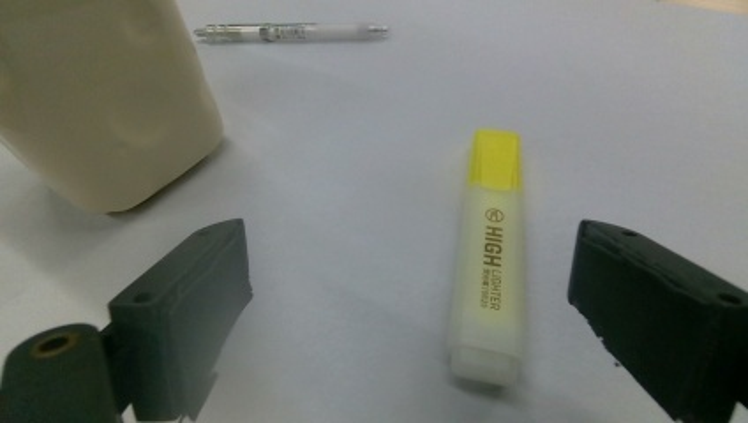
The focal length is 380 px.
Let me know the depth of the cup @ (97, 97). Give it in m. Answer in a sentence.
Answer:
The camera sees the cup @ (97, 97) at a depth of 0.143 metres.
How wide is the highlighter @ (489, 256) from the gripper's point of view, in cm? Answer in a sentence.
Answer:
The span of the highlighter @ (489, 256) from edge to edge is 2.4 centimetres.
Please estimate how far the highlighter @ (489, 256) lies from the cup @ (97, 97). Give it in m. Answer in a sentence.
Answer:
The actual distance between the highlighter @ (489, 256) and the cup @ (97, 97) is close to 0.159 metres.
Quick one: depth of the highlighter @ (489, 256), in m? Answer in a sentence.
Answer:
The estimated depth of the highlighter @ (489, 256) from the camera is 0.145 metres.
